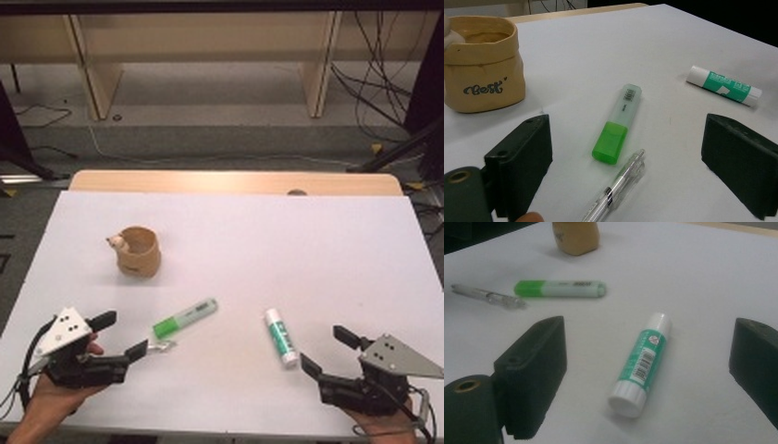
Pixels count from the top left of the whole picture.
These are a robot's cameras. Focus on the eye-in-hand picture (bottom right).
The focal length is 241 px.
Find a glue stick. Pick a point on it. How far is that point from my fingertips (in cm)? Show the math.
Where the fingertips would meet: at (645, 328), depth ≈ 11.2 cm
Glue stick: at (642, 364), depth ≈ 18.4 cm
Forward = object depth − fingertip depth = 18.4 − 11.2 = 7.2 cm
Right of the fingertips ≈ 0.4 cm
Down from the fingertips ≈ 3.1 cm
Straight-line distance = √(forward² + right² + down²) = √(7.2² + 0.4² + 3.1²) = 7.8 cm
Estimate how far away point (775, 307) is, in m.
0.263
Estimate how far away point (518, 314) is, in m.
0.293
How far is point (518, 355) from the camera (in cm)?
7.0
